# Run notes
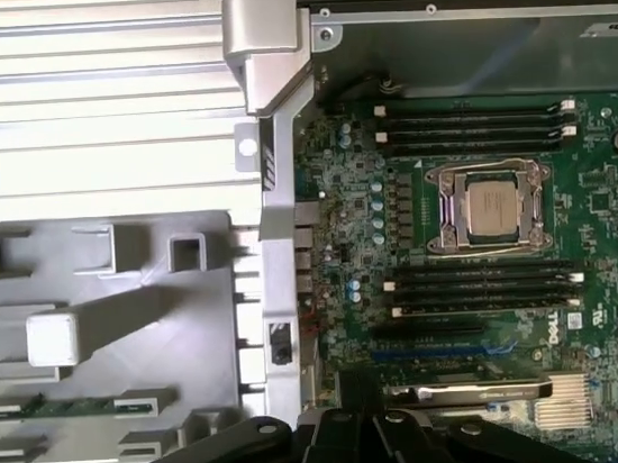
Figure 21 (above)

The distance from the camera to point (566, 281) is 344mm.
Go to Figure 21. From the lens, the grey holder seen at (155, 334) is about 375mm away.
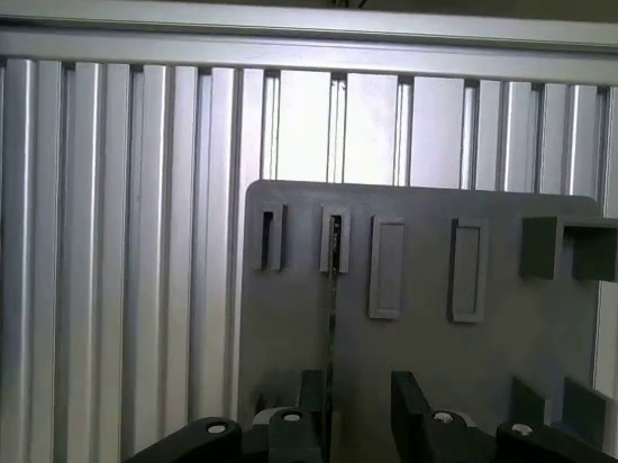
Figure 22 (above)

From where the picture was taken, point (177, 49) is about 266mm away.
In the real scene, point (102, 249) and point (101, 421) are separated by 102mm, point to point.
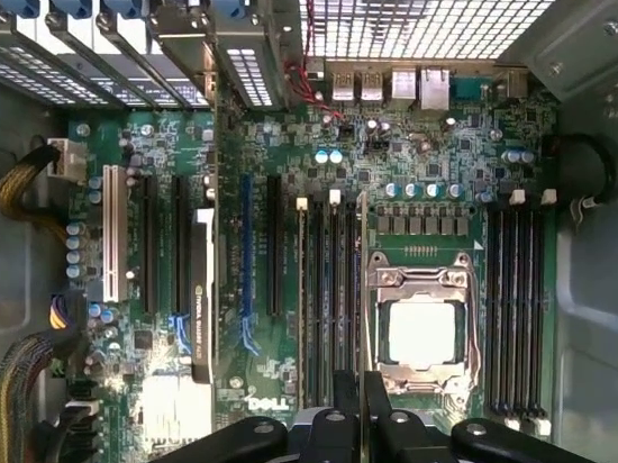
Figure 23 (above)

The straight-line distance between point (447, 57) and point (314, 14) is 92mm.
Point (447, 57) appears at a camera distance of 252mm.
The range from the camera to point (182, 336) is 281mm.
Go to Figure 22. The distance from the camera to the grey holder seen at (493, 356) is 252mm.
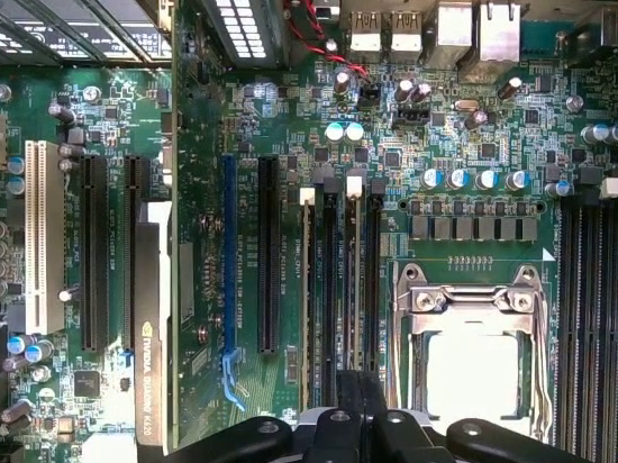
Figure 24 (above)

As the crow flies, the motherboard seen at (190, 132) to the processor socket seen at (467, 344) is 151mm.
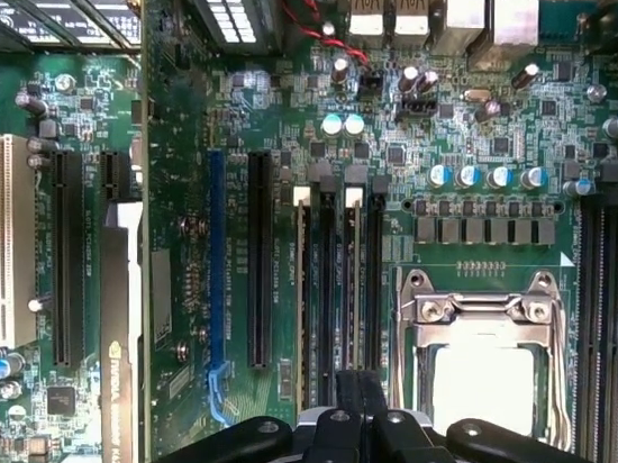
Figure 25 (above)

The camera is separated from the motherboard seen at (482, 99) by 189mm.
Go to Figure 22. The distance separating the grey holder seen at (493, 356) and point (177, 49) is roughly 259mm.
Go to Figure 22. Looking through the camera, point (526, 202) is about 254mm away.
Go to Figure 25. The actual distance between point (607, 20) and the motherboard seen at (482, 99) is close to 57mm.
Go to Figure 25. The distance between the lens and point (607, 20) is 178mm.
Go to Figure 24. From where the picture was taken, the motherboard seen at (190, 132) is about 153mm away.
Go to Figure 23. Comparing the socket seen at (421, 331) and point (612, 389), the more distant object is the socket seen at (421, 331).
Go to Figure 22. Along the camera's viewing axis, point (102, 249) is 265mm out.
